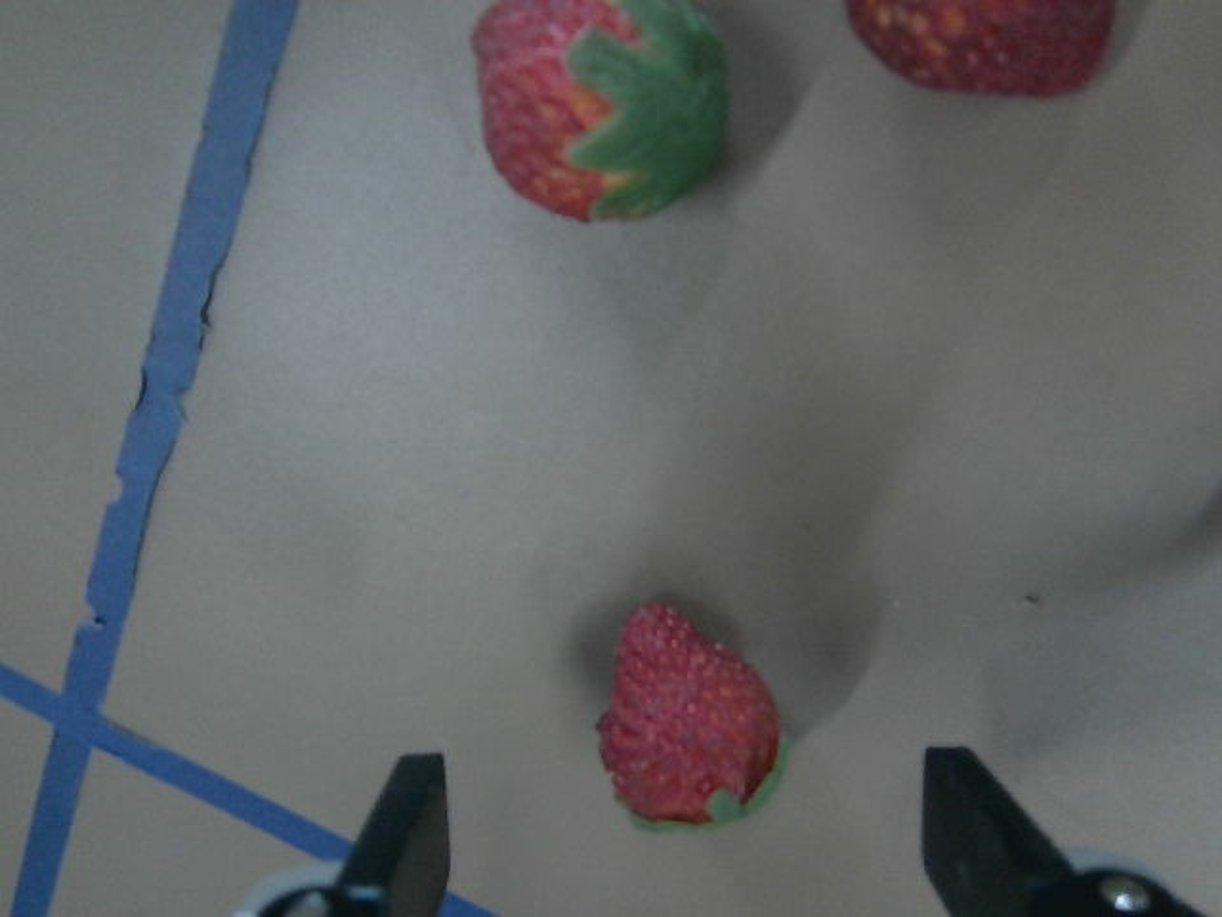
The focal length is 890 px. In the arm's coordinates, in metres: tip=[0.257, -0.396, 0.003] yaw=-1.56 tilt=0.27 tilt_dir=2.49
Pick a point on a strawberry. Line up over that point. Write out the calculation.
Strawberry: pixel (604, 94)
Where the gripper would land: (681, 781)
Gap right in the image ≈ -0.007 m
Gap up in the image ≈ 0.113 m
Image right, in the arm's axes = (cos(yaw), sin(yaw)) = (cos(-1.56), sin(-1.56)) = (0.011, -1.000)
Image up, in the arm's axes = (-sin(yaw), cos(yaw)) = (1.000, 0.011)
Move = gap right × image right + gap up × image up = -0.007 × (0.011, -1.000) + 0.113 × (1.000, 0.011) = (0.113, 0.008) m
New position = tip + move = (0.257, -0.396) + (0.113, 0.008) = (0.370, -0.388) m
Length of the move = √(0.113² + 0.008²) = 0.113 m
Already lined up (within 0.02 m)? 0.113 ≥ 0.02, so no
